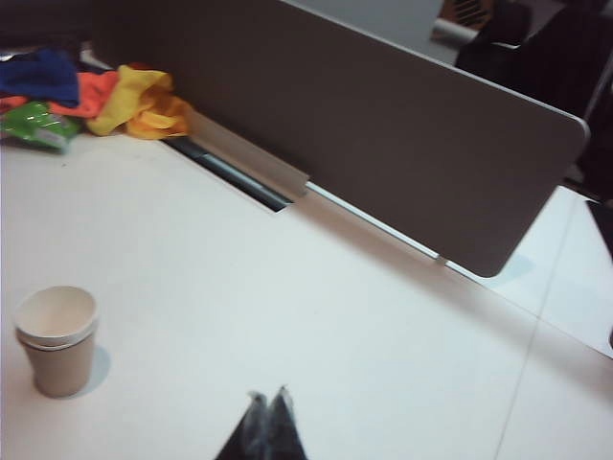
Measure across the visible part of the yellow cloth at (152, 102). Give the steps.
True span ~ 18.4 cm
Opposite edges: (107, 100), (189, 105)
Span in pixels = sqrt((189 - 107)**2 + (105 - 100)**2) = 82 px
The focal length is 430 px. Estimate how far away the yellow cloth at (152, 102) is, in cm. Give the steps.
Depth = focal length * true span / span in pixels = 430 * 18.4 / 82 = 96.5 cm
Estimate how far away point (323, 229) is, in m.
0.872
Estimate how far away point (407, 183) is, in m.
0.824
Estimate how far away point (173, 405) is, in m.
0.518
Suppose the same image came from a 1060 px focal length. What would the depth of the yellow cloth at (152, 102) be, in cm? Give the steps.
Depth = focal length * true span / span in pixels = 1060 * 18.4 / 82 = 237.9 cm
